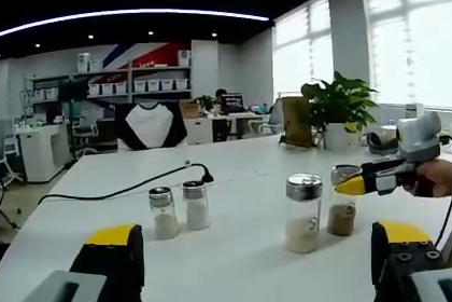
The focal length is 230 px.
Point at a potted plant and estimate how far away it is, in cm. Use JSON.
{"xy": [341, 103], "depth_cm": 94.7}
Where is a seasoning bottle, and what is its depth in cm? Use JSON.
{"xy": [302, 188], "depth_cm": 30.3}
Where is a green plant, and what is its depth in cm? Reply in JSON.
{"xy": [205, 101], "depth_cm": 334.8}
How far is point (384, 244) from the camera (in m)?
0.085
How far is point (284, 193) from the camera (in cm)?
56.3
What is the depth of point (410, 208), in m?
0.403
